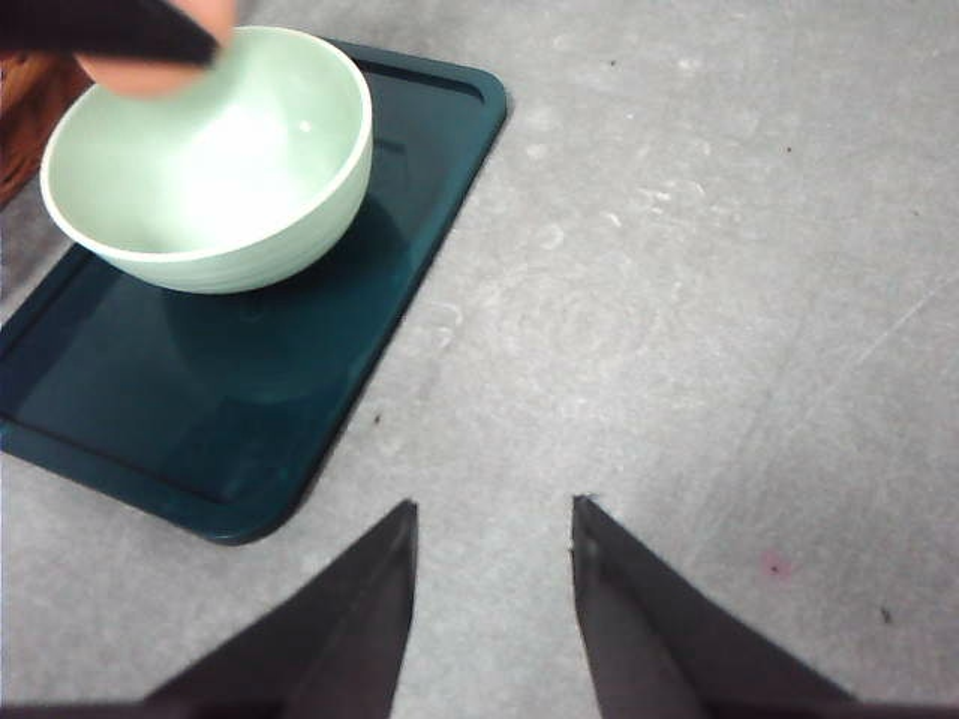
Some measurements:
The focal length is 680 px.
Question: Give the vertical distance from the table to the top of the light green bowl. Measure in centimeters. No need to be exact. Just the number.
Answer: 6

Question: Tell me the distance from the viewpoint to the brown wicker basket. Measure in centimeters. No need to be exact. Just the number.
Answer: 32

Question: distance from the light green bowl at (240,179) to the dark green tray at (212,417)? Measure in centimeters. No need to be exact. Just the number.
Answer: 12

